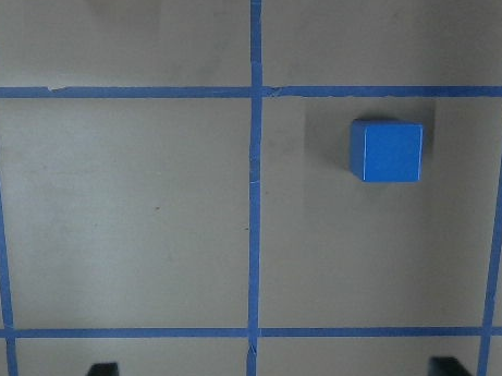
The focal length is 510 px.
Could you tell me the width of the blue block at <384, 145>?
6.0 cm
